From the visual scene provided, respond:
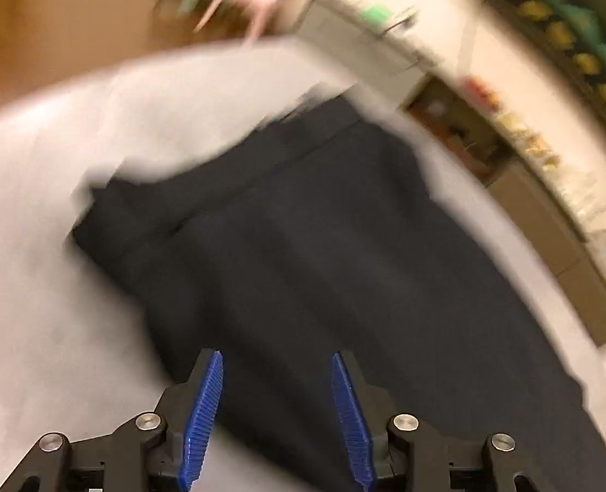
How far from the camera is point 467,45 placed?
130.7cm

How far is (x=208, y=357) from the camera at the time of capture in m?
0.102

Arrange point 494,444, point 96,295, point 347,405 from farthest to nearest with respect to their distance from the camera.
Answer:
point 96,295
point 347,405
point 494,444

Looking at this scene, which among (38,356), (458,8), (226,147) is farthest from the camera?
(458,8)

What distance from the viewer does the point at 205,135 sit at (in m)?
0.287

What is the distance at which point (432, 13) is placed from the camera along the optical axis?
1297 mm

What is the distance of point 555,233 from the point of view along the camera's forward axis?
1214 millimetres

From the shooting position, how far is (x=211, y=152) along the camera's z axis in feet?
0.907

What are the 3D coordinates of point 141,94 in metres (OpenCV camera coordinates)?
(-0.156, -0.154, 0.282)

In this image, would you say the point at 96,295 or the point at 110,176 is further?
the point at 110,176

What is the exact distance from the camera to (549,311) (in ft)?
1.431

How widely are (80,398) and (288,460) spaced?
0.122 metres

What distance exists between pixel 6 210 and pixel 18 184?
0.024 metres

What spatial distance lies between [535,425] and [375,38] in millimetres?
1473

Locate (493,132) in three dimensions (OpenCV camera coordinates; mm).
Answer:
(932, -562, 1384)

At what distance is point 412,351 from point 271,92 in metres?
0.331

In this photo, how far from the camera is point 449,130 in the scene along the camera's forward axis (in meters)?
1.426

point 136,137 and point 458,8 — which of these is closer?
point 136,137

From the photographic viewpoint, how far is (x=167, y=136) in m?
0.265

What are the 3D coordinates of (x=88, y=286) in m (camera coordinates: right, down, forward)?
(-0.127, 0.022, 0.169)

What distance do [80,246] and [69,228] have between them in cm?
2.1

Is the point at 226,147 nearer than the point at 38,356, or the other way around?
the point at 38,356

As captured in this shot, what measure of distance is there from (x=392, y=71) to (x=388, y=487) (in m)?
1.527
